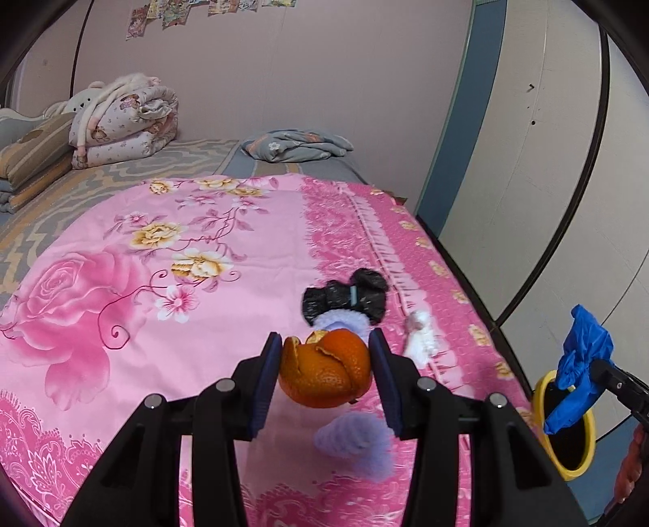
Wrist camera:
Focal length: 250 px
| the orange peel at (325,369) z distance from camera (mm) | 107 |
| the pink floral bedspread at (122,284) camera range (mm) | 281 |
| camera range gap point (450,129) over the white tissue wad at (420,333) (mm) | 1039 |
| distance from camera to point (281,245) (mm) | 431 |
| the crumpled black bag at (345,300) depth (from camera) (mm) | 320 |
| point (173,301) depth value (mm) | 289 |
